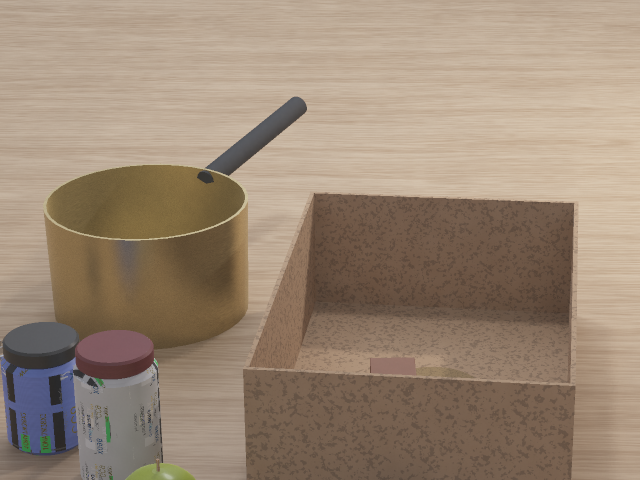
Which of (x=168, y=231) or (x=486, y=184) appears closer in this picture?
(x=168, y=231)

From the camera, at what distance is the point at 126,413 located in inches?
57.20

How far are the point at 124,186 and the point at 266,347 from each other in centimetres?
40.9

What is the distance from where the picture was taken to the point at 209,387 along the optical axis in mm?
1657

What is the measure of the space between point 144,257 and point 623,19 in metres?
1.255

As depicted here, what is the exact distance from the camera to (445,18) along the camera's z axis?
2.741 m

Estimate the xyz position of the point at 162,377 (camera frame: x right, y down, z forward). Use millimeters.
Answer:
(-146, 127, 1677)

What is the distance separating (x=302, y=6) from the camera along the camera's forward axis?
281.2cm

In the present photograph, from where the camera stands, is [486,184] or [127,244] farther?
[486,184]

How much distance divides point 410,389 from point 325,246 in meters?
0.397

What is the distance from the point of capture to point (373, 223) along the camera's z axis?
177.4 cm

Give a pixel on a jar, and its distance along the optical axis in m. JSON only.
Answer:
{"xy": [117, 404], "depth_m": 1.448}

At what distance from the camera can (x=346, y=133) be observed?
227.8 cm

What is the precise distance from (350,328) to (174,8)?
3.843 ft

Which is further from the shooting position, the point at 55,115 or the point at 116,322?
the point at 55,115

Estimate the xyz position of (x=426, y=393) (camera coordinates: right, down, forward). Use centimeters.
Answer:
(8.3, 12.0, 141.5)

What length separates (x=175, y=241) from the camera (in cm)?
168.9

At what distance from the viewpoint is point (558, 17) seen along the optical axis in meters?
2.738
